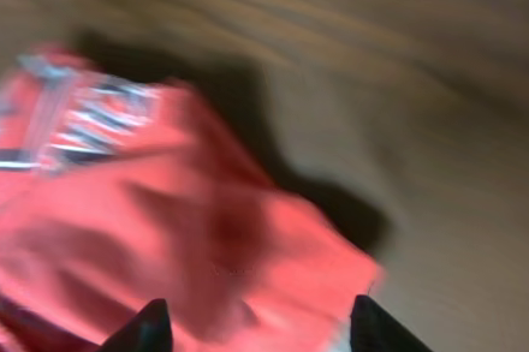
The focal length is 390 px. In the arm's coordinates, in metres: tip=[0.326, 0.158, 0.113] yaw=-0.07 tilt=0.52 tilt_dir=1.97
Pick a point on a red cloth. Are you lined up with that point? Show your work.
Red cloth: pixel (112, 210)
Where the gripper would land: (306, 267)
Offset right in the image ≈ -0.085 m
Offset up in the image ≈ 0.026 m
Image right, in the arm's axes = (cos(yaw), sin(yaw)) = (cos(-0.07), sin(-0.07)) = (0.998, -0.070)
Image up, in the arm's axes = (-sin(yaw), cos(yaw)) = (0.070, 0.998)
Move = offset right × image right + offset up × image up = -0.085 × (0.998, -0.070) + 0.026 × (0.070, 0.998) = (-0.083, 0.032) m
Target = tip + move = (0.326, 0.158) + (-0.083, 0.032) = (0.243, 0.190) m
Length of the move = √((-0.083)² + 0.032²) = 0.089 m
Lined up (within 0.02 m)? 0.089 ≥ 0.02, so no
